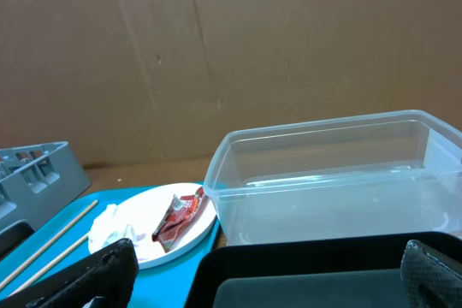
1. Starting at the plate seen at (x=144, y=208) in the picture, would you move down or up to reach the teal tray seen at (x=164, y=281)?
[A] down
[B] up
A
2. So in this frame, is the teal tray seen at (x=164, y=281) off to the right or the left of the gripper?
[A] right
[B] left
B
3. fingertips past the teal tray seen at (x=164, y=281) after moving the gripper 10 in forward?
[A] No
[B] Yes
B
4. Give the sideways direction in the photo in which the plate seen at (x=144, y=208) must be moved to align with the gripper.
[A] left
[B] right
B
5. moving the gripper 20 in forward: do the fingertips end up short of the plate seen at (x=144, y=208)?
[A] Yes
[B] No
B
